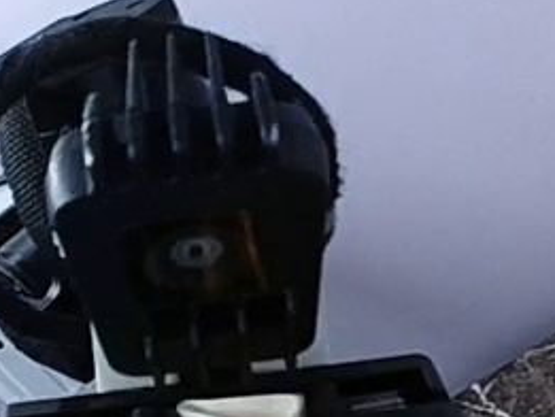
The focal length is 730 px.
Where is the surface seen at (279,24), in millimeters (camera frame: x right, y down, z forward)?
(2, -156, 606)

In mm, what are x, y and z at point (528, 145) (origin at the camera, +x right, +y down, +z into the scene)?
(227, -61, 638)

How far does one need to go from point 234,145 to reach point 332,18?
53.9 cm

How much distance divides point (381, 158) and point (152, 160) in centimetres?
55.3

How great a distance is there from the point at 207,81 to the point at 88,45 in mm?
18

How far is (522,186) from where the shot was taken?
645 mm

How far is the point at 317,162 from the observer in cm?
10.1

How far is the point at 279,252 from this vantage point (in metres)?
0.114

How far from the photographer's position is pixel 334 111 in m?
0.625

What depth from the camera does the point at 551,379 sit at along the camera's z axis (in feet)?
1.888

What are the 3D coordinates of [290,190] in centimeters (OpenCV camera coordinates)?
(0.2, -0.2, 10.1)

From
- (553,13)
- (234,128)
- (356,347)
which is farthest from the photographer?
(356,347)

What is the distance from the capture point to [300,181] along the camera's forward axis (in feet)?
0.327

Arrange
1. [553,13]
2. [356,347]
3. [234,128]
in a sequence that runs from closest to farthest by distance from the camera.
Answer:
[234,128] → [553,13] → [356,347]

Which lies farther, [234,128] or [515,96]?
[515,96]

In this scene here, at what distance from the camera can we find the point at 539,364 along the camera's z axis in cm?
60.8

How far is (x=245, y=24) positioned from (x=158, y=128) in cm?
53.2

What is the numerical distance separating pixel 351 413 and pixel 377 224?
1.666ft

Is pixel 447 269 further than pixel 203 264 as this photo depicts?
Yes

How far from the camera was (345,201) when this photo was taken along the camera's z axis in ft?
2.110

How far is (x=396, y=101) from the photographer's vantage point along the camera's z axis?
2.052ft

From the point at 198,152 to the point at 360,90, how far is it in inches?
21.33

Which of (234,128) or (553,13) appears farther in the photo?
(553,13)
